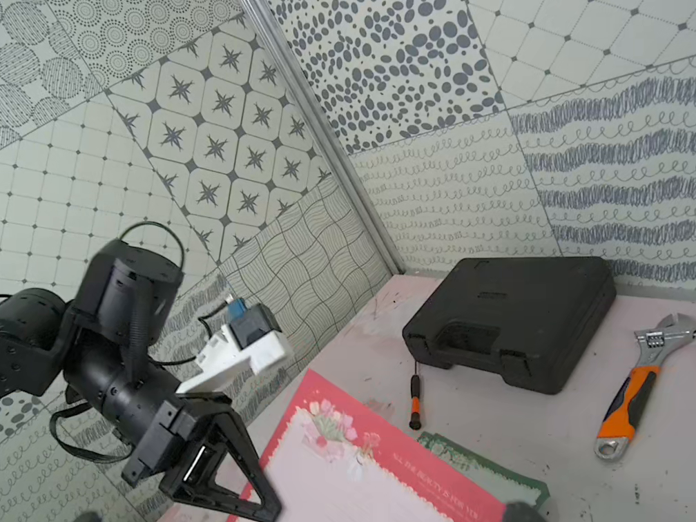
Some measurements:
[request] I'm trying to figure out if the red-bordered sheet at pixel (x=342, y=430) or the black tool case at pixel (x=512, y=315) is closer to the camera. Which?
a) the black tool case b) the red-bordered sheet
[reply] b
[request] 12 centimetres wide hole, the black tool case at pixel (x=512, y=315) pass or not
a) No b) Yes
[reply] a
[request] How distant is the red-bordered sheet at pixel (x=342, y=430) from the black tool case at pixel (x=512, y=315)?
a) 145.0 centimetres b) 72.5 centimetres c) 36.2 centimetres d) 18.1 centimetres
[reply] c
